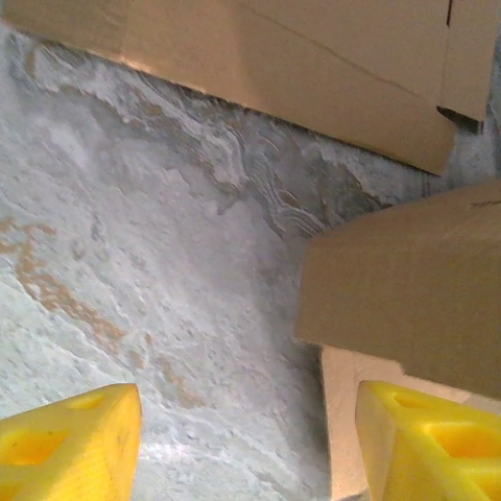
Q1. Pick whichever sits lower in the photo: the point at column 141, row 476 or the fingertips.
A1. the point at column 141, row 476

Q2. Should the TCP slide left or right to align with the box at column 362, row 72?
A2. right

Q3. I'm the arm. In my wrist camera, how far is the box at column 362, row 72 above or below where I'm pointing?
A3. 6.4 centimeters up

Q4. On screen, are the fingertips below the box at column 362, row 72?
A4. yes

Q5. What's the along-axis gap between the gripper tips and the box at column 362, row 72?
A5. 16.9 centimeters

